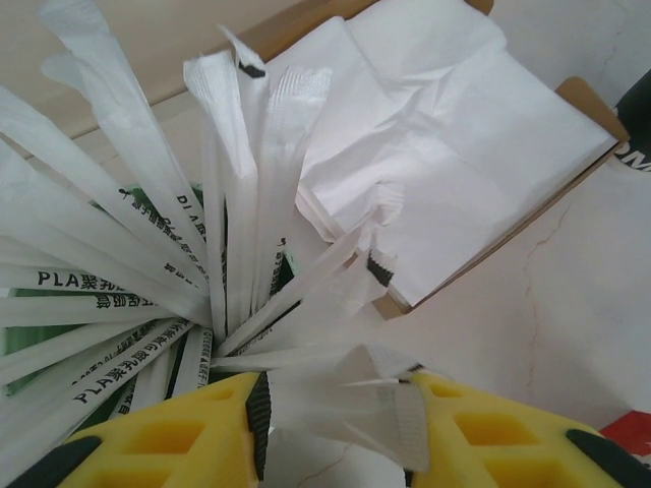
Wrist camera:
sensor-to-wrapped straw seen at (387, 416) distance (inches): 3.2
the spot at pixel (260, 247)/the napkins seen at (459, 153) closer to camera: spot at pixel (260, 247)
the spot at pixel (366, 440) z-depth (inches): 3.4
greater camera distance (the spot at pixel (249, 207), the spot at pixel (455, 123)): spot at pixel (455, 123)
